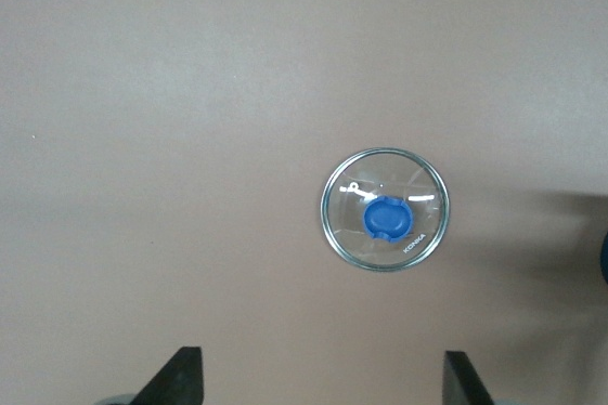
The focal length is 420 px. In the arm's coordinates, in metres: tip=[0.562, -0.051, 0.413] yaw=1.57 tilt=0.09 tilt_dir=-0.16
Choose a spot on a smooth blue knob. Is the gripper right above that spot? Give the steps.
Smooth blue knob: at (388, 220)
Where the gripper would land: (347, 209)
Gap right in the image: about 0.053 m
Gap up in the image: about -0.006 m
Image right, in the arm's axes = (cos(yaw), sin(yaw)) = (cos(1.57), sin(1.57)) = (0.001, 1.000)
Image up, in the arm's axes = (-sin(yaw), cos(yaw)) = (-1.000, 0.001)
Move = gap right * image right + gap up * image up = 0.053 * (0.001, 1.000) + (-0.006) * (-1.000, 0.001) = (0.006, 0.053) m
Goal = tip + move = (0.562, -0.051) + (0.006, 0.053) = (0.568, 0.002) m
Length of the move = sqrt(0.006^2 + 0.053^2) = 0.053 m
Lined up (within 0.02 m)? 0.053 >= 0.02, so no
